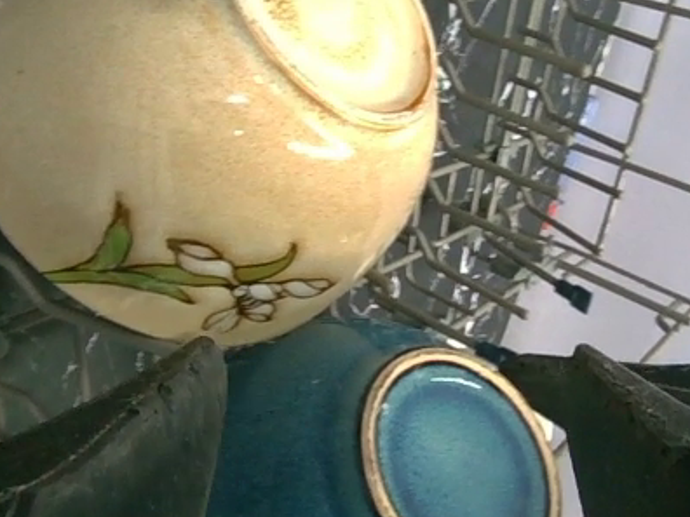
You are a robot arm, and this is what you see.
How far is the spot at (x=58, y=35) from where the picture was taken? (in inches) 5.7 inches
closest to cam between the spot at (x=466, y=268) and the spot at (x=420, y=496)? the spot at (x=420, y=496)
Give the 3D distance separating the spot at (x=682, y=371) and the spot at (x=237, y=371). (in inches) 4.6 inches
